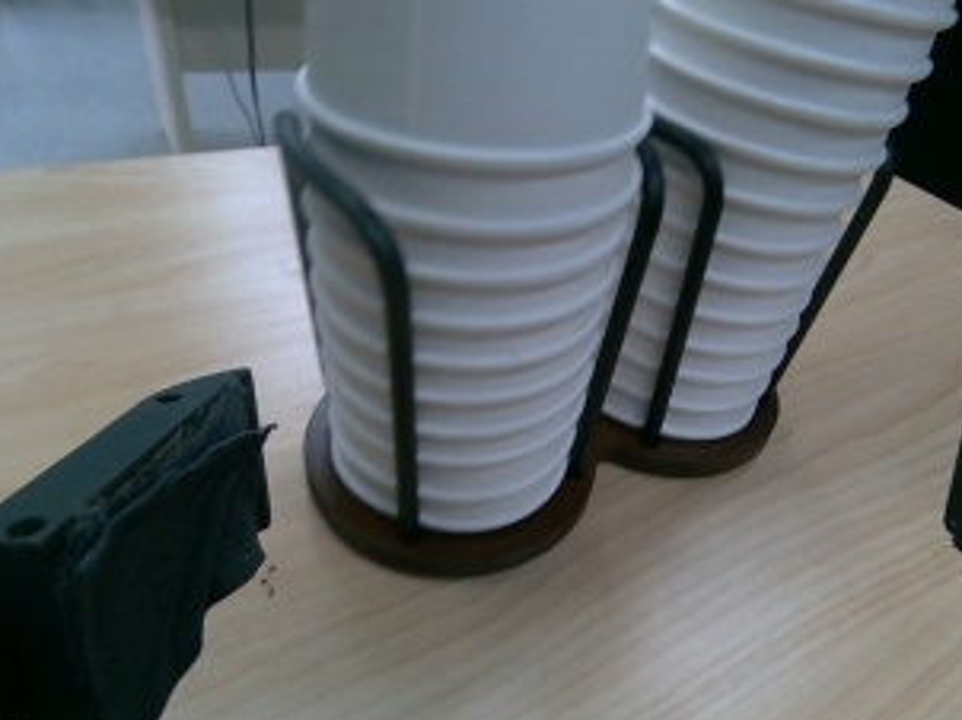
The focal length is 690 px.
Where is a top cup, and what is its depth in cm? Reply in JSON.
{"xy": [476, 74], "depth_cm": 13.4}
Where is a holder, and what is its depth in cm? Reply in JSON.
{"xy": [425, 549], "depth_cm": 22.0}
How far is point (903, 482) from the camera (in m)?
0.29
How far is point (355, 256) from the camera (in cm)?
16.2
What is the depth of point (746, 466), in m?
0.29
